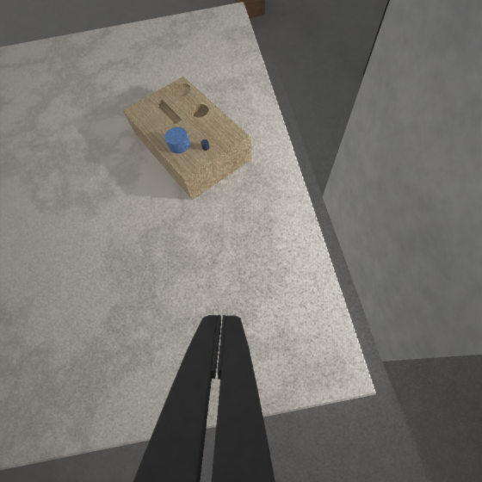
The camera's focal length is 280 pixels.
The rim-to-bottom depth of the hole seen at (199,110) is 1.4 centimetres.
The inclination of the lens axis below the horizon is 65°.
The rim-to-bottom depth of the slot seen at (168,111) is 0.8 centimetres.
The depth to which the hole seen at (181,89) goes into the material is 0.5 centimetres.
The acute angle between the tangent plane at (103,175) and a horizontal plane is 0°.
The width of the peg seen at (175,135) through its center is 3.0 centimetres.
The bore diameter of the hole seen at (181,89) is 3.0 centimetres.
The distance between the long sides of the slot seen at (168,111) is 1.4 centimetres.
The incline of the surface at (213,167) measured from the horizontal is 90°.
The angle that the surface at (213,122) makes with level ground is 0°.
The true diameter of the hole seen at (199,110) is 2.7 centimetres.
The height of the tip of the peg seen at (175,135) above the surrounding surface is 1.8 centimetres.
